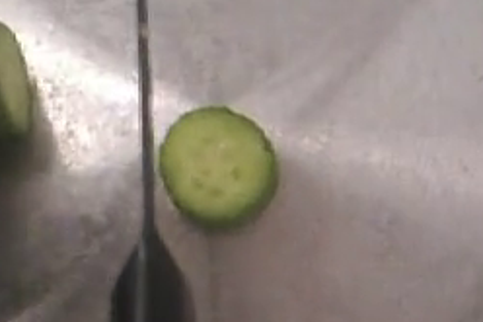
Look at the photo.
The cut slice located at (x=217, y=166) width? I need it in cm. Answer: 2.7 cm
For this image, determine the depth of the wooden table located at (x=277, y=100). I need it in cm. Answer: No wooden table in view, so I can't say.
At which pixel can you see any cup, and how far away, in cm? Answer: I can't find the cup in this picture.
